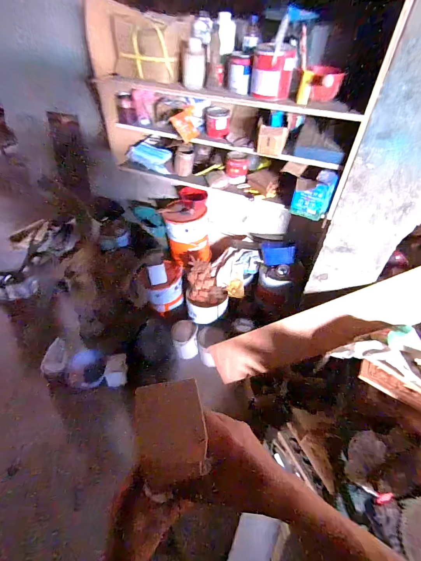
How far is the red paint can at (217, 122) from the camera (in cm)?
127.9
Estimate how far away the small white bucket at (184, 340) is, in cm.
179.1
